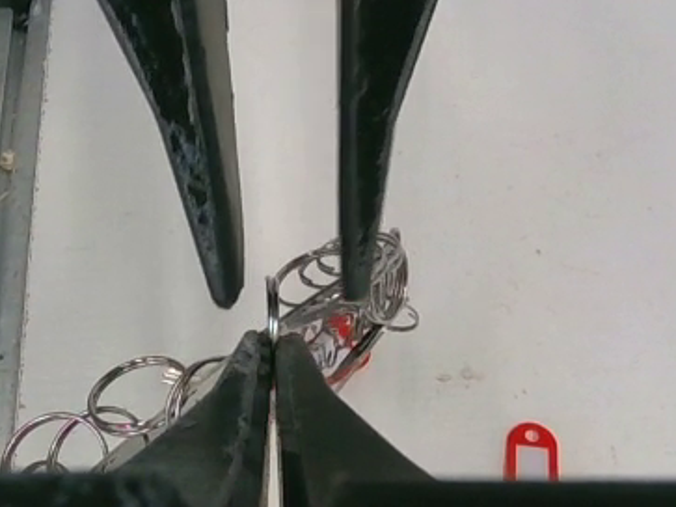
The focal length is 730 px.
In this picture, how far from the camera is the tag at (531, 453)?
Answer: about 33.6cm
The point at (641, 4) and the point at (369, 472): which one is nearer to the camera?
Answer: the point at (369, 472)
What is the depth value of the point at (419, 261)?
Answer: about 36.6cm
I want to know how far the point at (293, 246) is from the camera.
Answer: about 35.2cm
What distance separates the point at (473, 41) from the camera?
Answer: about 44.0cm
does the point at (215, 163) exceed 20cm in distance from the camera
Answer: no
